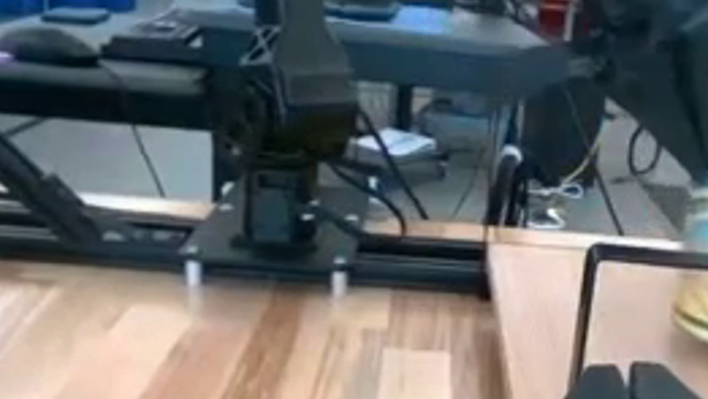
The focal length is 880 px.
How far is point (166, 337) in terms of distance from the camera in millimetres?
598

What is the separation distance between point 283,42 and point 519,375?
306mm

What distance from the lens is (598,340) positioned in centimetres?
50.9

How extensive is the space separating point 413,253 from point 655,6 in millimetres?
357

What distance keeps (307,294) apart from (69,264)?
18.1 centimetres

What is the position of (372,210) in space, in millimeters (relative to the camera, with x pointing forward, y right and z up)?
(807, 20, -10)

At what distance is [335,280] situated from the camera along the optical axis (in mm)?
678

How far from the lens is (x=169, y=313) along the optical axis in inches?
24.85

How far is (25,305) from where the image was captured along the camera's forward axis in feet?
2.089

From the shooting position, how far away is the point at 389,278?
69.1 centimetres

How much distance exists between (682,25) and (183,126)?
815mm

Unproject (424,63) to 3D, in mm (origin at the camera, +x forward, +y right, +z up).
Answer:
(1121, 93, 170)

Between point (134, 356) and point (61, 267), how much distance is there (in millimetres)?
165

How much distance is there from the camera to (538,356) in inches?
19.23

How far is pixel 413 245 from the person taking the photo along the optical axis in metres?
0.731

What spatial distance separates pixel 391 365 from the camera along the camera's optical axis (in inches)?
22.43

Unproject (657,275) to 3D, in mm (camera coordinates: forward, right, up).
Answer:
(620, 225, -56)
